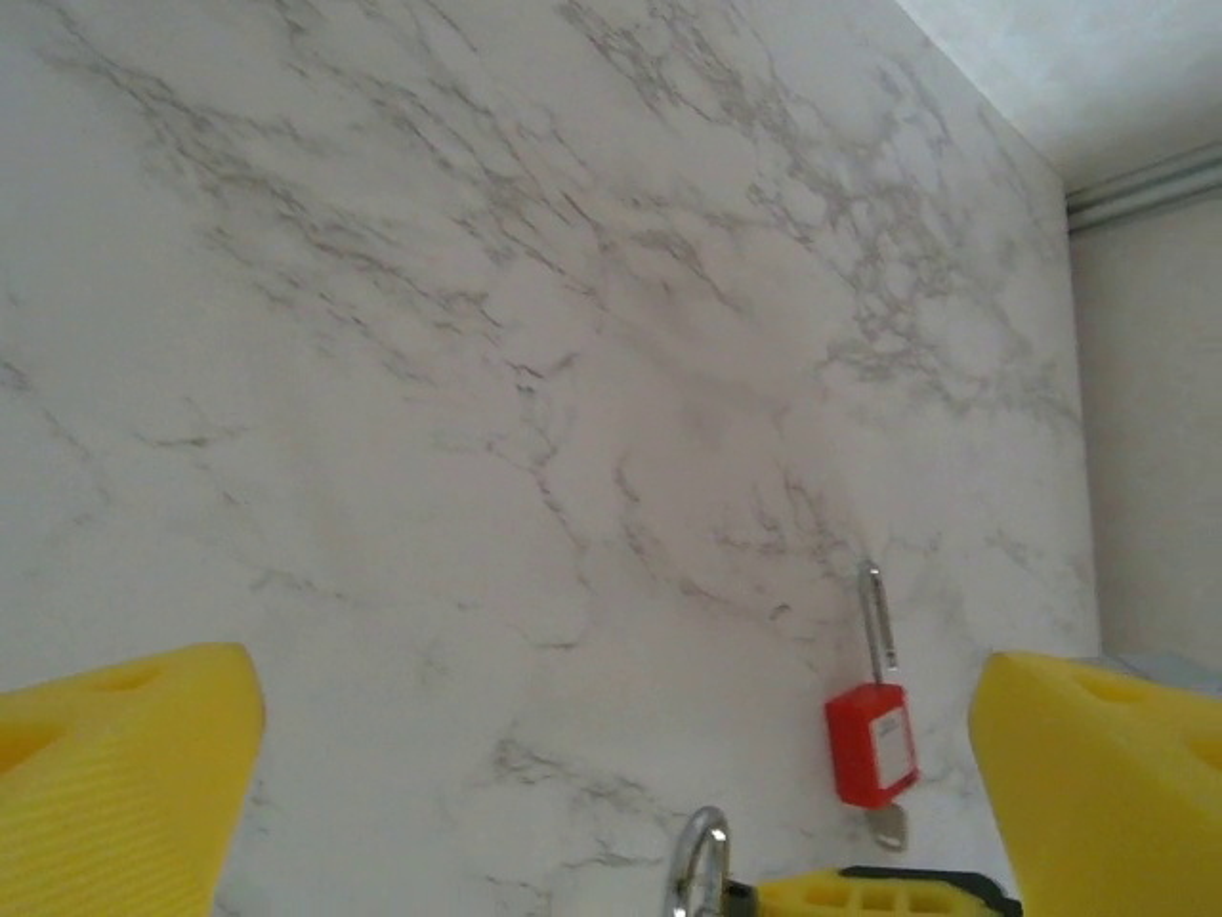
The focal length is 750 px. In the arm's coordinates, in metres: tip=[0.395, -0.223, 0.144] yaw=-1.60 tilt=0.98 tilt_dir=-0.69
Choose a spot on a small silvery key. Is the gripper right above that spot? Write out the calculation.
Small silvery key: pixel (888, 828)
Going straight down, the gripper lands at: (272, 640)
Gap right in the image ≈ 0.275 m
Gap up in the image ≈ -0.088 m
Image right, in the arm's axes = (cos(yaw), sin(yaw)) = (cos(-1.60), sin(-1.60)) = (-0.029, -1.000)
Image up, in the arm's axes = (-sin(yaw), cos(yaw)) = (1.000, -0.029)
Move = gap right · image right + gap up · image up = 0.275 · (-0.029, -1.000) + (-0.088) · (1.000, -0.029) = (-0.096, -0.272) m
New position = tip + move = (0.395, -0.223) + (-0.096, -0.272) = (0.299, -0.495) m
Length of the move = √((-0.096)² + (-0.272)²) = 0.288 m
Lined up (within 0.02 m)? 0.288 ≥ 0.02, so no
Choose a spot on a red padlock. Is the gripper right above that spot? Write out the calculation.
Red padlock: pixel (871, 742)
Going straight down, the gripper lands at: (272, 640)
Gap right in the image ≈ 0.250 m
Gap up in the image ≈ -0.048 m
Image right, in the arm's axes = (cos(yaw), sin(yaw)) = (cos(-1.60), sin(-1.60)) = (-0.029, -1.000)
Image up, in the arm's axes = (-sin(yaw), cos(yaw)) = (1.000, -0.029)
Move = gap right · image right + gap up · image up = 0.250 · (-0.029, -1.000) + (-0.048) · (1.000, -0.029) = (-0.055, -0.249) m
New position = tip + move = (0.395, -0.223) + (-0.055, -0.249) = (0.340, -0.472) m
Length of the move = √((-0.055)² + (-0.249)²) = 0.255 m
Lined up (within 0.02 m)? 0.255 ≥ 0.02, so no
